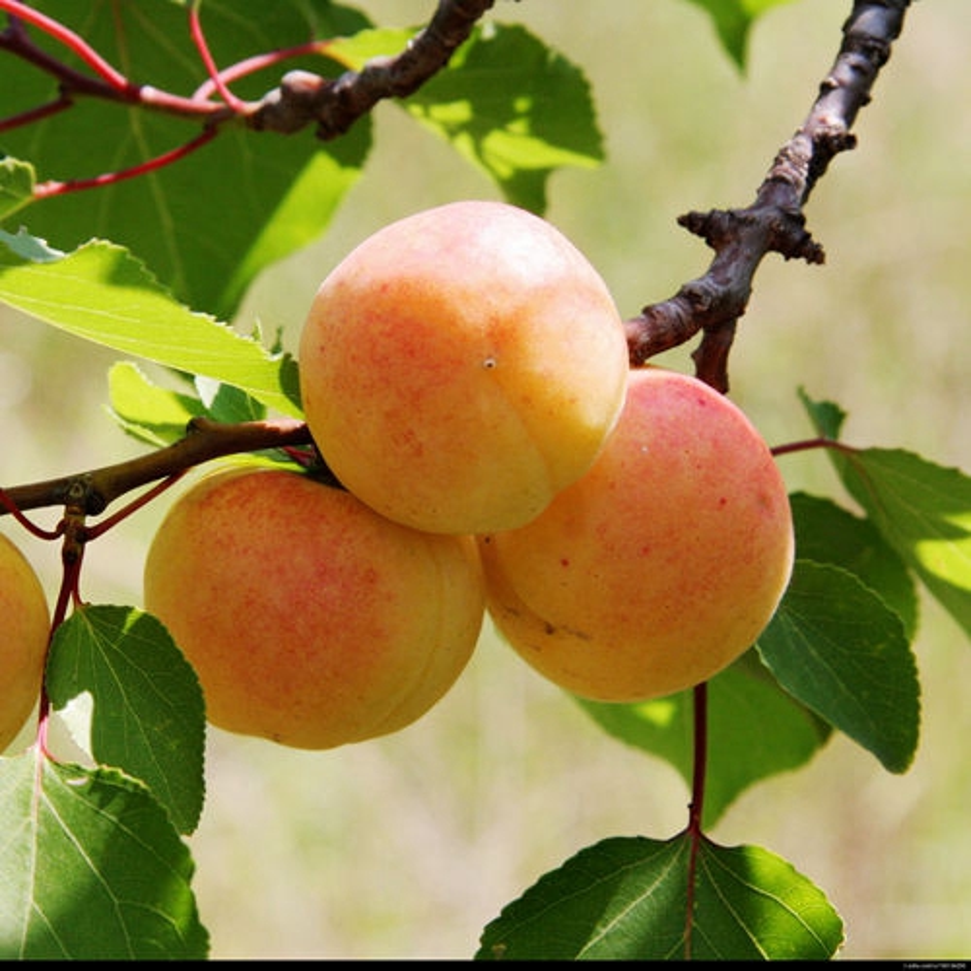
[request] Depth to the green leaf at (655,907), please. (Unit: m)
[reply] 0.311
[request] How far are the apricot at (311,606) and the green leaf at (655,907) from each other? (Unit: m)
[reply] 0.070
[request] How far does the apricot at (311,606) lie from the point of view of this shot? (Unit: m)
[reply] 0.287
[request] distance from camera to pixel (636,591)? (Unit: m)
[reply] 0.282
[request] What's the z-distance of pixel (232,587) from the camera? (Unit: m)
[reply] 0.289
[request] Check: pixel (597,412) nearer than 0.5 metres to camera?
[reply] yes
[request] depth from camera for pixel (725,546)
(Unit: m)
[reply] 0.284
